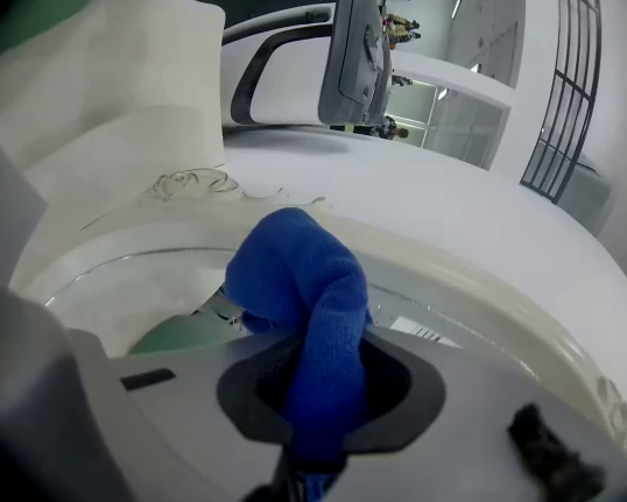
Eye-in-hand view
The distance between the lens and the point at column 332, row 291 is 3.8 inches.
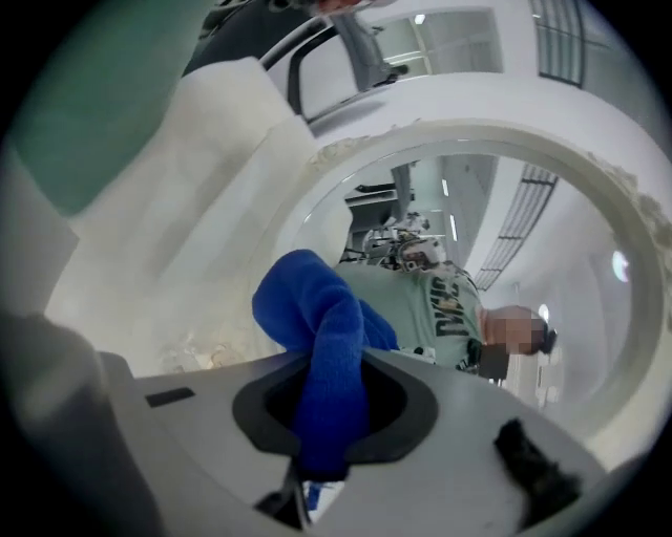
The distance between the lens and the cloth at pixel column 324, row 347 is 3.2 inches.
